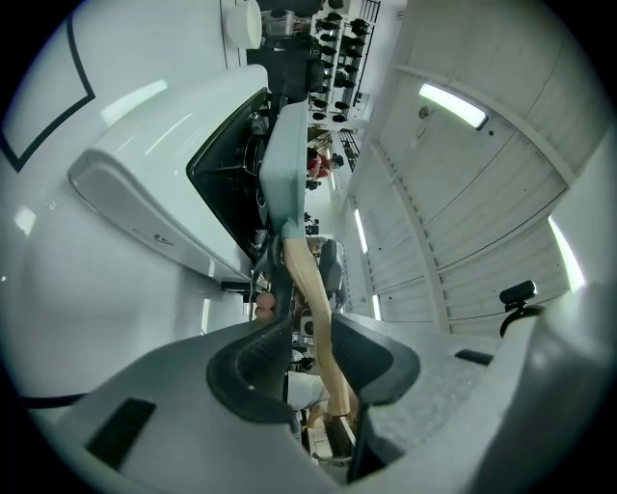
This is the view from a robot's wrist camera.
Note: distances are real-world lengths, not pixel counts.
The straight-line distance between the point at (395, 276) and the point at (377, 133) is 11.0 ft.
From the point at (329, 202) to the point at (362, 261) it is 7.2 ft.
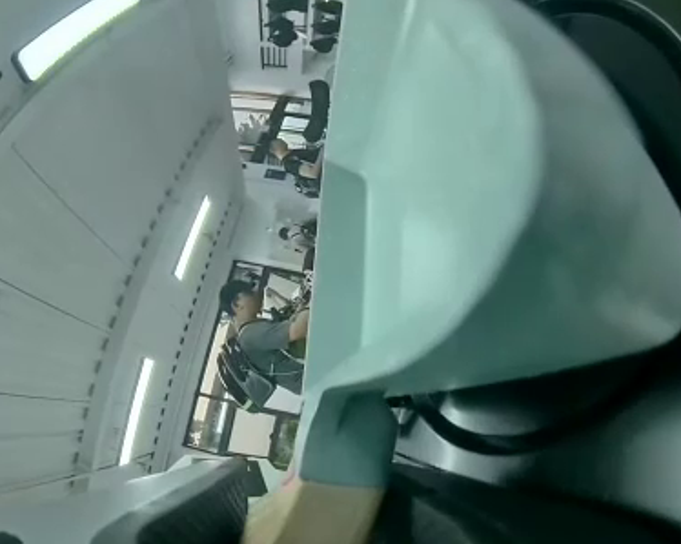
The straight-line distance between the point at (170, 162) and the point at (88, 406) is 9.1 ft.
From the point at (102, 166) to the point at (66, 170) it is 1.3 ft.
